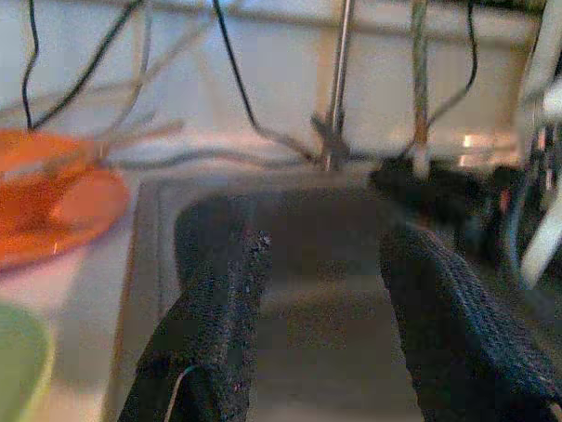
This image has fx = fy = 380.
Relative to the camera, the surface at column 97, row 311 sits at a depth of 22.2 cm.
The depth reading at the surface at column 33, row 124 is 43.3 cm.
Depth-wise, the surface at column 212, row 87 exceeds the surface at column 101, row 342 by 30.8 cm.
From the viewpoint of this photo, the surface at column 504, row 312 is 6.3 cm away.
